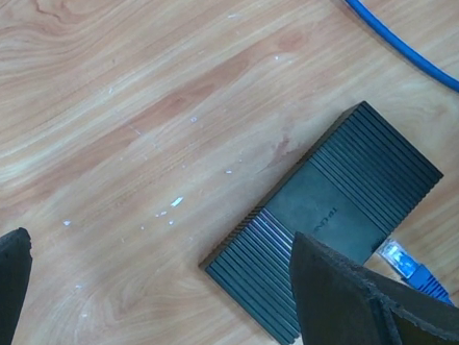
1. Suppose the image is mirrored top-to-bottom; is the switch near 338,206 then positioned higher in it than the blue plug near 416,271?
no
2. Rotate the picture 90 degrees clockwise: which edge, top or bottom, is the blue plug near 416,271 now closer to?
bottom
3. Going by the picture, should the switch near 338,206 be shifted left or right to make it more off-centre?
right
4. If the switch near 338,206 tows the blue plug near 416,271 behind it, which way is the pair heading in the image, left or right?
left
